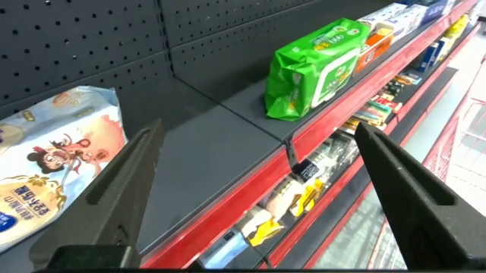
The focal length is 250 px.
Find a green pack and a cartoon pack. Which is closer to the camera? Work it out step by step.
Green pack: at (315, 68), depth ≈ 33.6 cm
Cartoon pack: at (53, 167), depth ≈ 25.6 cm
Depths: 25.6 < 33.6
Answer: cartoon pack
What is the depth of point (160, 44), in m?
0.495
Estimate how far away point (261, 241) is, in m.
0.697
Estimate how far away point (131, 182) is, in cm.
9.2
